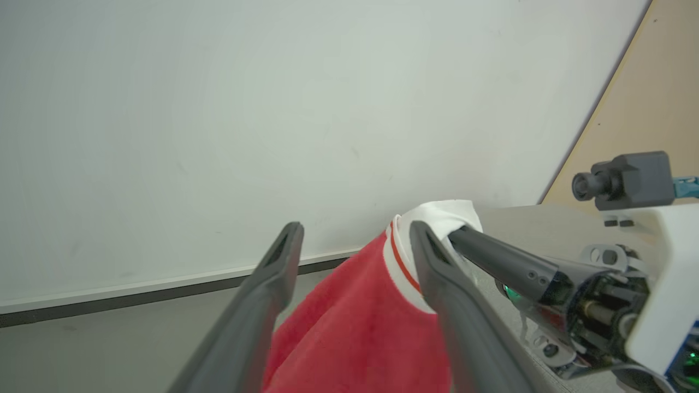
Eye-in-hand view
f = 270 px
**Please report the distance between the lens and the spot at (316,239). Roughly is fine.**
around 33 in

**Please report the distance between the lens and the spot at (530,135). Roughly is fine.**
around 47 in

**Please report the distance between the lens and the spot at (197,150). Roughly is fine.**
around 22 in

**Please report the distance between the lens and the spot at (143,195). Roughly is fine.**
around 21 in

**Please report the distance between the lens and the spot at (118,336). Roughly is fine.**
around 23 in

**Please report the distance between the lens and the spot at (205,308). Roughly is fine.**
around 28 in

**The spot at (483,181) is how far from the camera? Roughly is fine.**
around 46 in

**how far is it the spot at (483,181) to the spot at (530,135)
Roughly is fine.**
around 12 in

